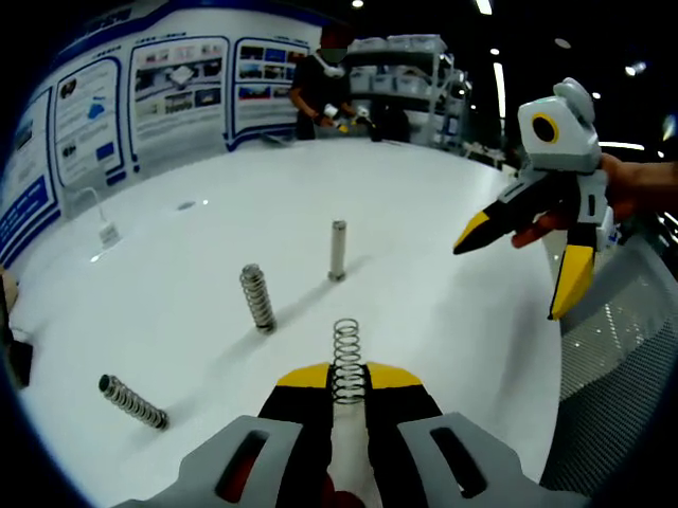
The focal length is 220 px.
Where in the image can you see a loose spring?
(345, 357)

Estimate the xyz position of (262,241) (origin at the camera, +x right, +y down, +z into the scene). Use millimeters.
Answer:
(-97, -21, 259)

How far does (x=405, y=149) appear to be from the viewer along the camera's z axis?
1093mm

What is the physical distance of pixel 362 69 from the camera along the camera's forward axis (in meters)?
2.035

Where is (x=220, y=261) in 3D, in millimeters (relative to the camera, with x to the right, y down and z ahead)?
(-134, 3, 223)

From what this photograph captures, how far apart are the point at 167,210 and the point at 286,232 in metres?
0.286

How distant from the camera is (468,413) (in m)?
0.106

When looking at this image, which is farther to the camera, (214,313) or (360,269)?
(360,269)

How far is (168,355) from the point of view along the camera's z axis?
125 millimetres

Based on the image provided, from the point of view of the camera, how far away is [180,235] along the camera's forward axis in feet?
0.863

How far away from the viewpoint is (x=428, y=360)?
0.144 meters

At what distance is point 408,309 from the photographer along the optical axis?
0.610ft

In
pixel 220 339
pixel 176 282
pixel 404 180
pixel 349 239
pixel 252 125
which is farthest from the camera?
pixel 252 125

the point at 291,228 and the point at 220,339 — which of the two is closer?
the point at 220,339

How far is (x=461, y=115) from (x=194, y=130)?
319.3 cm

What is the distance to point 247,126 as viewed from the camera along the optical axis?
1.812 meters

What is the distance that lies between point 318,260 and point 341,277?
3.6 centimetres

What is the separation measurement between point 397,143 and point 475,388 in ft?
5.350
